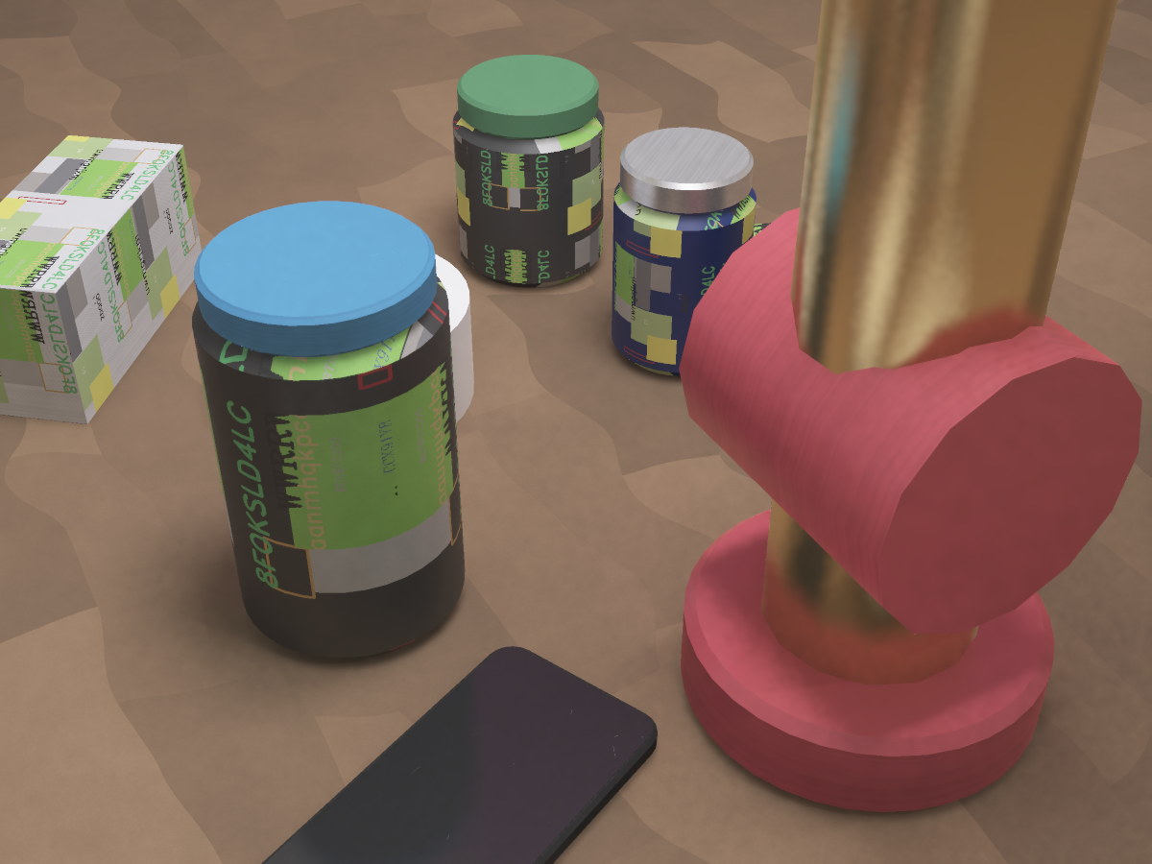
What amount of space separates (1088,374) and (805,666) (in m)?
0.14

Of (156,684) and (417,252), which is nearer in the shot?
(417,252)

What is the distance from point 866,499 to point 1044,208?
9.0 centimetres

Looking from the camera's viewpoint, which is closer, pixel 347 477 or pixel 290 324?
pixel 290 324

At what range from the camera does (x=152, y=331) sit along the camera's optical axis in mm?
713

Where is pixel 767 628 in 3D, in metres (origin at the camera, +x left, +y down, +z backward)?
(-0.065, 0.067, -0.507)

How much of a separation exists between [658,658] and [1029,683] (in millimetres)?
131

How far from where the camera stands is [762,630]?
0.51m

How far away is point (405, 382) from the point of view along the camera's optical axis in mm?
479

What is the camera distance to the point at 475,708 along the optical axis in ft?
1.69

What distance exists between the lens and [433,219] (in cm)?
80.6

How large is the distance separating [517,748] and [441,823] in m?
0.04

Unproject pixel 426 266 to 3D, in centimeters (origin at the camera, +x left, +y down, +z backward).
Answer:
(4.8, -5.3, -48.0)

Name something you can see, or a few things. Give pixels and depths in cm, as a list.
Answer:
- jar [529,170]: 70.4 cm

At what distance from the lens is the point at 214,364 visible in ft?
1.56

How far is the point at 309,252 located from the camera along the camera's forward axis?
48.7 cm

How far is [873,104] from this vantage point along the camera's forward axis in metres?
0.38

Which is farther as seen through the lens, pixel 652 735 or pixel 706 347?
pixel 652 735
